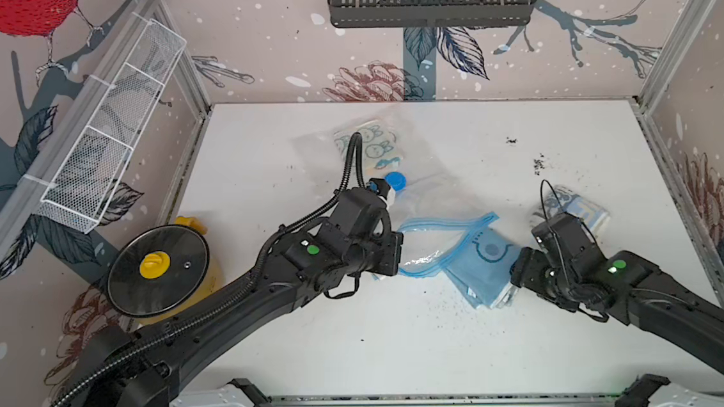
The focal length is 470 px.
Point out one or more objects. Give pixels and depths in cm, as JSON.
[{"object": "yellow pot black lid", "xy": [158, 267], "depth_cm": 79.1}]
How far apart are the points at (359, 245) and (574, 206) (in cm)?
52.9
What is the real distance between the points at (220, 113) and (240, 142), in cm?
11.1
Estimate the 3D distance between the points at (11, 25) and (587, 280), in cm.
89.8
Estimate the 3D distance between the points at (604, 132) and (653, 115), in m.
0.197
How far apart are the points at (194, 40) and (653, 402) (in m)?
1.122
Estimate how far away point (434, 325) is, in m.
0.866
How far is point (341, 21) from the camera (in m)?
0.924
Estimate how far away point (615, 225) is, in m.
0.981
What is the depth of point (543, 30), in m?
1.120
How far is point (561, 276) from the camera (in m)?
0.695
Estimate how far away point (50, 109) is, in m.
0.762
